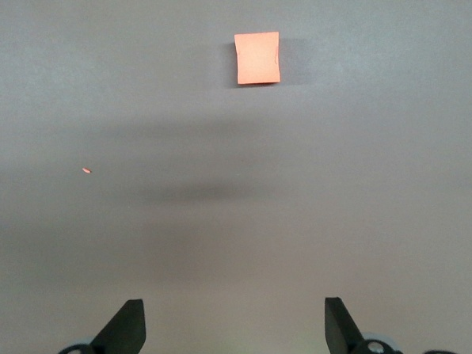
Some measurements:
Say whether the orange cube located at <258, 59> is less than 0.67 m from the pincer tips. -> Yes.
